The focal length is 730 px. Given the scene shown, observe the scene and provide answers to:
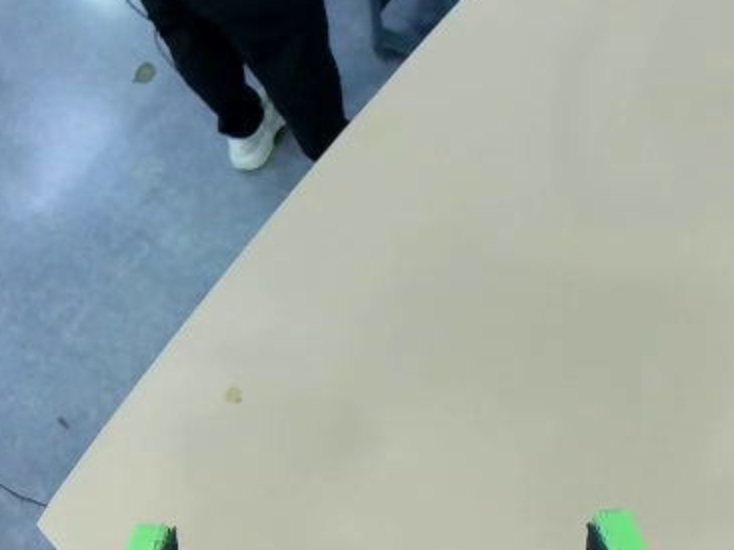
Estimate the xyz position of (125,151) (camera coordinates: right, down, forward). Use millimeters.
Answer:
(-733, -385, 2107)

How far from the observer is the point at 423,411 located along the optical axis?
682mm

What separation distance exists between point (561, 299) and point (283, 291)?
0.288 meters

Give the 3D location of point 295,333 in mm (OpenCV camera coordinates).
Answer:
(-74, 59, 743)

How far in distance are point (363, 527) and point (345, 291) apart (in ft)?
0.792

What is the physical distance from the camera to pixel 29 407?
183.0 centimetres

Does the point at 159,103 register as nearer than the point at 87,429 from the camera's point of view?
No

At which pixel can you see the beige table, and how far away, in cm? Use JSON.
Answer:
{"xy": [587, 245], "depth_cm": 71.3}

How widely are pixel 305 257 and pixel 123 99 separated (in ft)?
5.558

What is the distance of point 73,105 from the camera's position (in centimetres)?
226.1

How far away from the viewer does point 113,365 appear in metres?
1.814

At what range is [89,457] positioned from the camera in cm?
73.7

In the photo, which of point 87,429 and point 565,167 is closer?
point 565,167

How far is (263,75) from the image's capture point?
1.407 metres

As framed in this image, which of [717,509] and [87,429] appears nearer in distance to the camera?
[717,509]

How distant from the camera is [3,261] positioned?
2.063 meters

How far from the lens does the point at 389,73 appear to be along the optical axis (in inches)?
78.41

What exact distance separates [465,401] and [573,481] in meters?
0.128
